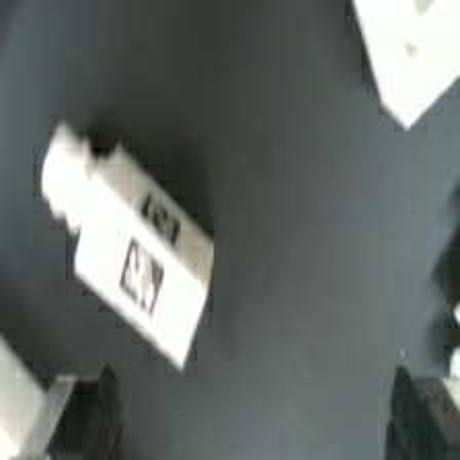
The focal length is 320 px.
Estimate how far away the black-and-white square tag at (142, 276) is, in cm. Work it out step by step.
Actual size: about 1.9 cm
Endpoints: (124, 271), (161, 282)
Size in pixels = sqrt((161 - 124)^2 + (282 - 271)^2) = 39 px
Distance from the camera = focal length * actual size / size in pixels = 320 * 1.9 / 39 = 15.6 cm
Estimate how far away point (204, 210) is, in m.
0.188
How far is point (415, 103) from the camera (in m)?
0.141
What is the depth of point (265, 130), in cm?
17.7
